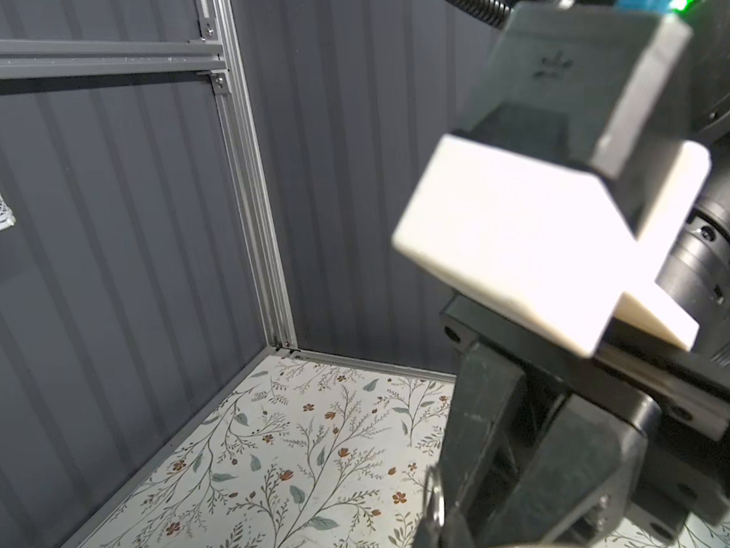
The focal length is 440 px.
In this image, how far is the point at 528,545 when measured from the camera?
10.0 centimetres

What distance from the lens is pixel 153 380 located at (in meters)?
0.655

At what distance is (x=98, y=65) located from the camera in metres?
0.524

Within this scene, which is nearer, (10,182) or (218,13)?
(10,182)

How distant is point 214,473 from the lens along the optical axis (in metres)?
0.595

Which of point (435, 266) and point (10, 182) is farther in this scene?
point (10, 182)

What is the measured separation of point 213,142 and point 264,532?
0.508 metres

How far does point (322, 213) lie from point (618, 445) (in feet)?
2.192

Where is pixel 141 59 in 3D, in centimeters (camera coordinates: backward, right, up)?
(-57.2, -25.2, 23.2)

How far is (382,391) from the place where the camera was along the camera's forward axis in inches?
27.11

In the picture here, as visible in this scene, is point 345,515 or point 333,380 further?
point 333,380

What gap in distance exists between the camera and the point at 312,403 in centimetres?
68.6

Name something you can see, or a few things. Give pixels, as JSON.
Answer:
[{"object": "keyring", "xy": [433, 500]}]

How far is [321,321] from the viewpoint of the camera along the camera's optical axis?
0.838m

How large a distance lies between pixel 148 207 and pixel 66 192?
0.324 ft

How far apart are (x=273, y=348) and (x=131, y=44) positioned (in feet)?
1.582

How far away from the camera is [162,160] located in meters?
0.637

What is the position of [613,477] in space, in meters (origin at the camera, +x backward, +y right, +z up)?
(-0.101, 0.063, -0.048)
